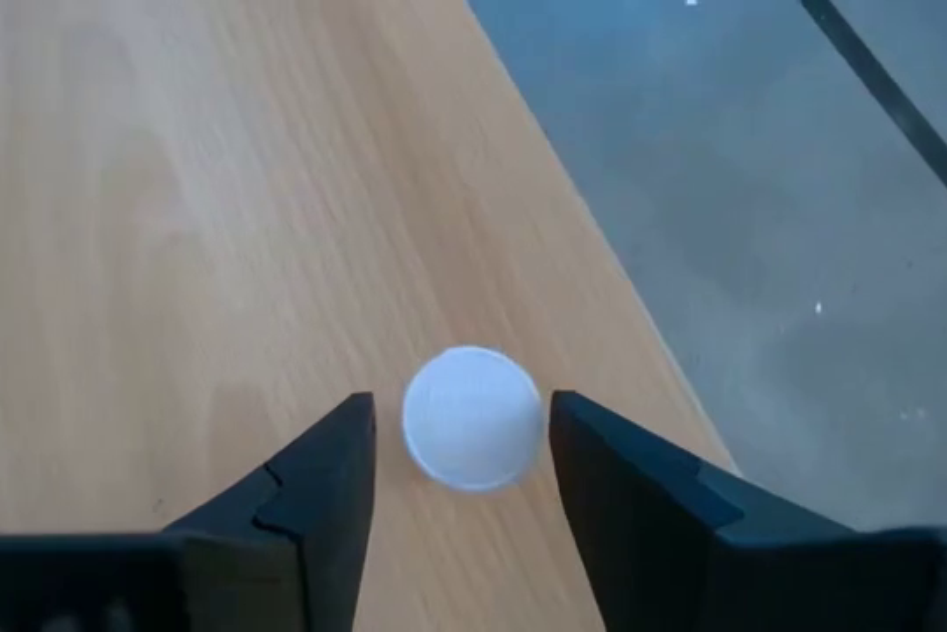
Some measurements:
fingertips → the white cap at pixel (470, 416) = 7 millimeters.
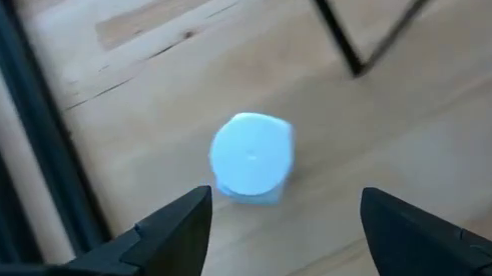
fingertips → the white-capped bottle at pixel (253, 156) = 52 millimeters.
